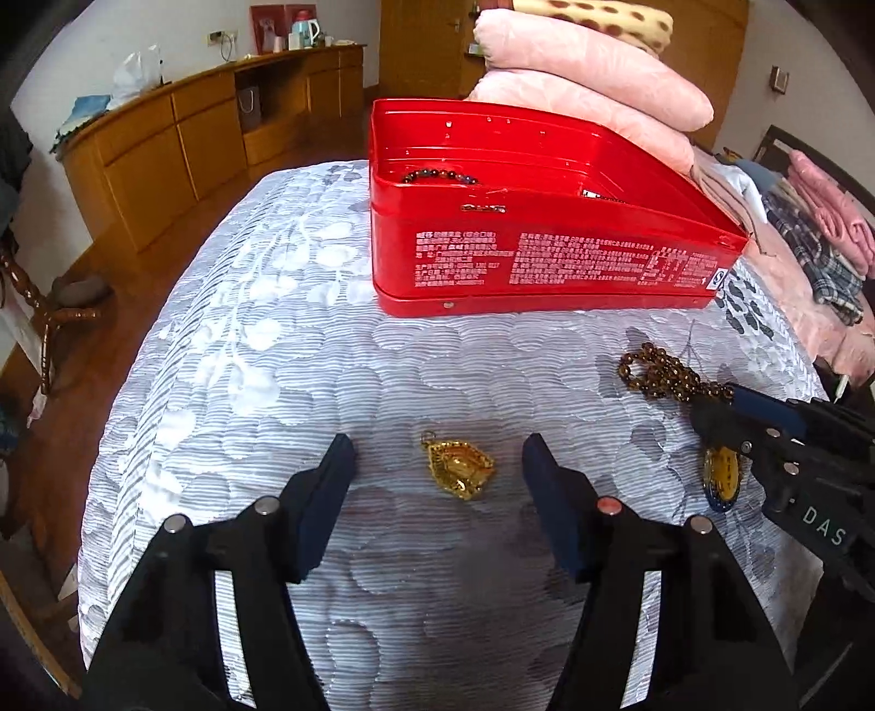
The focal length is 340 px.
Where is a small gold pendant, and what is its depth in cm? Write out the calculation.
Location: (460, 467)
Edge pixels: (438, 484), (466, 442)
Size in the image = √((466 - 438)² + (484 - 442)²) = 50 px
Actual size ≈ 1.8 cm
Depth = focal length × actual size / size in the image = 340 × 1.8 / 50 = 12.2 cm
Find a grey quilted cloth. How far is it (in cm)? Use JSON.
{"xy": [436, 601], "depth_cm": 8.9}
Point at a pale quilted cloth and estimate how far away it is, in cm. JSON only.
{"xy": [518, 87], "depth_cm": 61.5}
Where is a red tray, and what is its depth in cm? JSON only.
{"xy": [569, 218], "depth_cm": 12.5}
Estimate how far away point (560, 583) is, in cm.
9.4
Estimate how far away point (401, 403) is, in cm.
13.4
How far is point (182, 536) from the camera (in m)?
0.051
